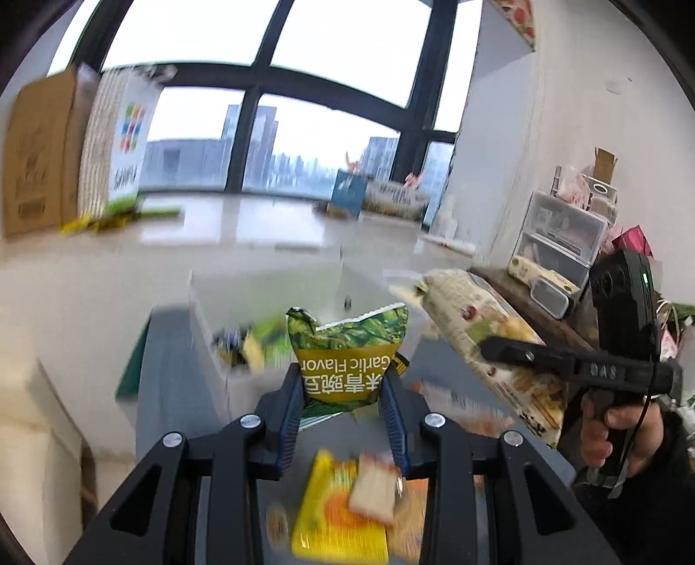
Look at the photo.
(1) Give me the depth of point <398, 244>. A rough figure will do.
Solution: 71 cm
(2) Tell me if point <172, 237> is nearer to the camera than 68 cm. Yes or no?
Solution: yes
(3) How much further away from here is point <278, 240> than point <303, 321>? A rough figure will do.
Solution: 39 cm
